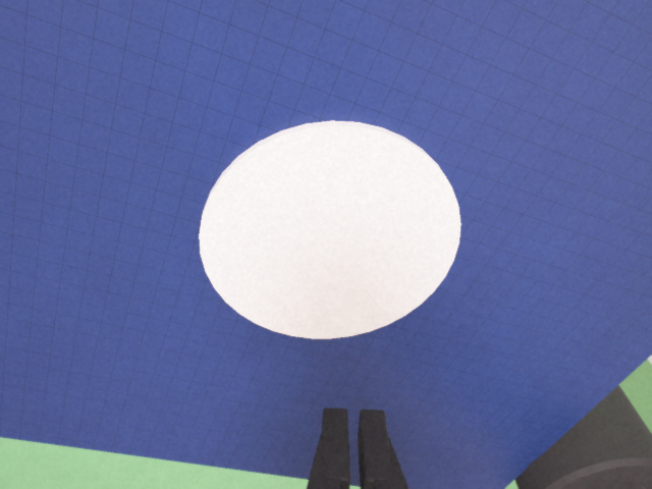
the coaster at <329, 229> axial distance ahead of gripper	0.074 m
nearest fingertip candidate the spot at <538, 398> vs the spot at <257, 278>	the spot at <257, 278>
TCP correction for the coaster	0.007 m left; 0.024 m up
